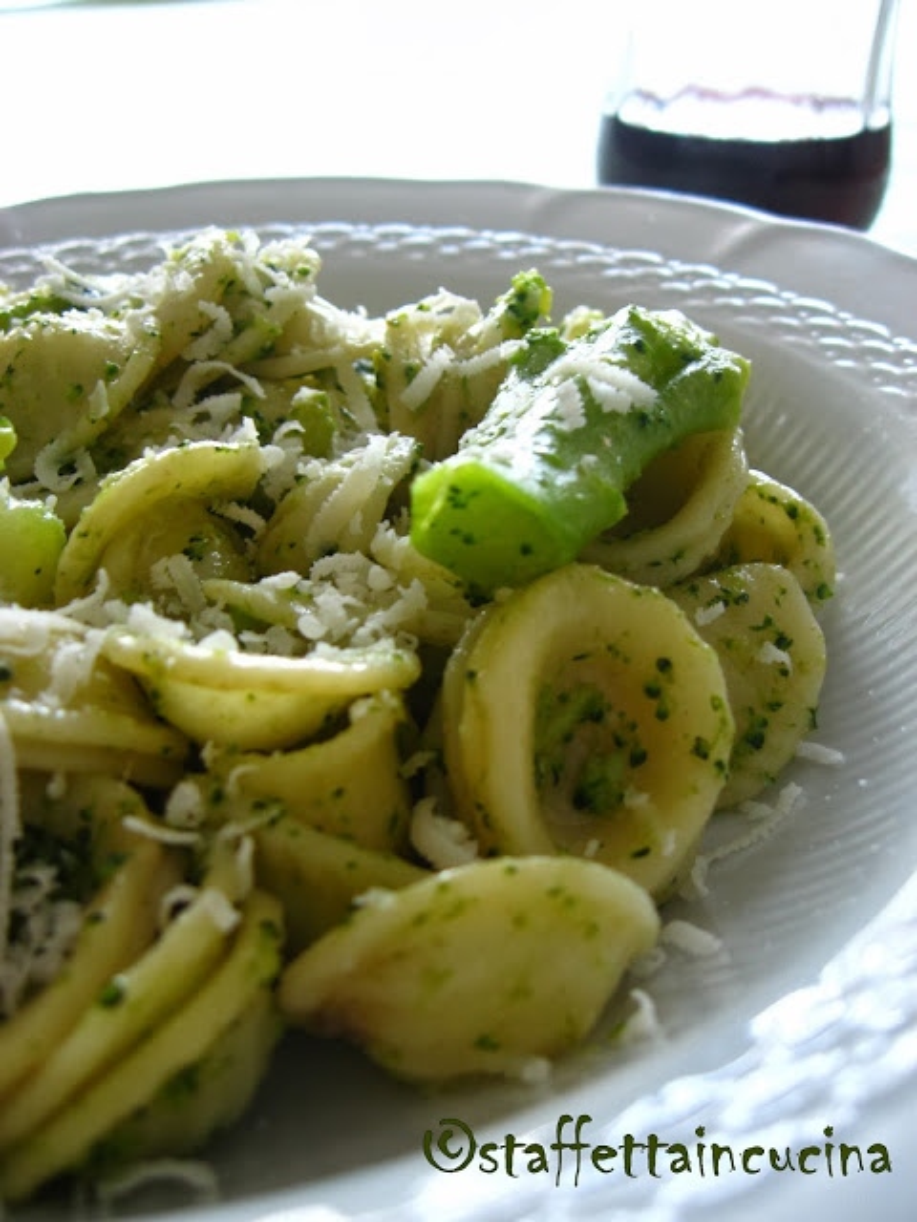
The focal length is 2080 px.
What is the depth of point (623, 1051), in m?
0.135
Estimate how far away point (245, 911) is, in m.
0.133
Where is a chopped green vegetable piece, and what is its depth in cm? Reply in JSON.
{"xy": [572, 443], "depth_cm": 14.8}
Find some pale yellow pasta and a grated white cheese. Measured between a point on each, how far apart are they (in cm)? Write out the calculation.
Pale yellow pasta: pixel (463, 986), depth ≈ 13.2 cm
Grated white cheese: pixel (161, 831), depth ≈ 13.4 cm
Gap across the image ≈ 2.2 cm
Depth gap = 13.4 − 13.2 = 0.2 cm
Total distance = √(gap across the image² + depth gap²) = √(2.2² + 0.2²) = 2.2 cm
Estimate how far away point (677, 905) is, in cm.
15.1
